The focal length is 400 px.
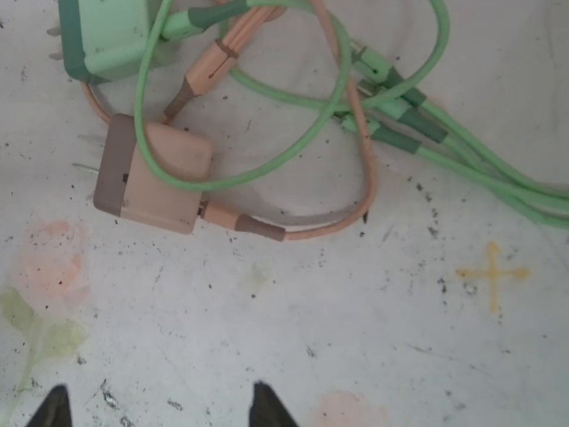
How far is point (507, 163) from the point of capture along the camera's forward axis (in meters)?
0.20

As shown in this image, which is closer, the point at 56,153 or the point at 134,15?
the point at 134,15

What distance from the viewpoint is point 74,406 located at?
0.19 meters

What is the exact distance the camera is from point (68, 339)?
190 millimetres

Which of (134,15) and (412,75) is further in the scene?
(412,75)

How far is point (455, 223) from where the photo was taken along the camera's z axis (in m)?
0.20

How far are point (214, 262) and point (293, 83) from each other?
0.09 metres

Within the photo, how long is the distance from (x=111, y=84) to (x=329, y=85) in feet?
0.34

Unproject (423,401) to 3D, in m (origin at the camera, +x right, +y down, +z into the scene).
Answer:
(0.054, 0.073, 0.205)

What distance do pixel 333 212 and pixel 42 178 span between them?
14.4 cm

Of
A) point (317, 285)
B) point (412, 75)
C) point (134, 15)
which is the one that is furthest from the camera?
point (317, 285)

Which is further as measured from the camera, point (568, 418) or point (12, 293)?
point (568, 418)

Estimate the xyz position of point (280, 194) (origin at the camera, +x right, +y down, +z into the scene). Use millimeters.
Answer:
(-4, -8, 193)

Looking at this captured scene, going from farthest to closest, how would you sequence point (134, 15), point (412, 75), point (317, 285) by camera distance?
point (317, 285) → point (412, 75) → point (134, 15)

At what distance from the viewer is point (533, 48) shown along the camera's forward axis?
0.643 feet

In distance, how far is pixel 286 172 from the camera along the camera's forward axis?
19.2cm

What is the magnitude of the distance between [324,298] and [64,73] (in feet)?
0.53

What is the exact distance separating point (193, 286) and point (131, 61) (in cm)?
10.2

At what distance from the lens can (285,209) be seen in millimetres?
194

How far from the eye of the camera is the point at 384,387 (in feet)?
0.67

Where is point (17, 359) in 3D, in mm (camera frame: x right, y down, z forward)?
(-139, 74, 189)

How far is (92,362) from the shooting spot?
0.19 meters

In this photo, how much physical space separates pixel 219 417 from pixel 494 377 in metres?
0.12
